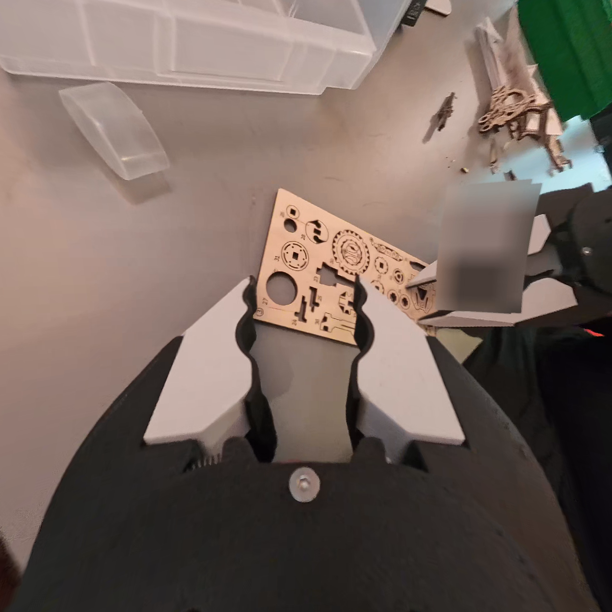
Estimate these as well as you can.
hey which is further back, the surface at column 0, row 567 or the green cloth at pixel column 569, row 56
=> The green cloth at pixel column 569, row 56.
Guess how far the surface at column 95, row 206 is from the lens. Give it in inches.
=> About 4.8 inches.
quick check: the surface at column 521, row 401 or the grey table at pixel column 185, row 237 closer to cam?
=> The grey table at pixel column 185, row 237.
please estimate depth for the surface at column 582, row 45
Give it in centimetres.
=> About 49.6 centimetres.
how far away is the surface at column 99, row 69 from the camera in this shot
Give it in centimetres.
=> About 12.4 centimetres.
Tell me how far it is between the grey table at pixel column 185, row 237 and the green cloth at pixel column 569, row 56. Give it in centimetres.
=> About 83.9 centimetres.
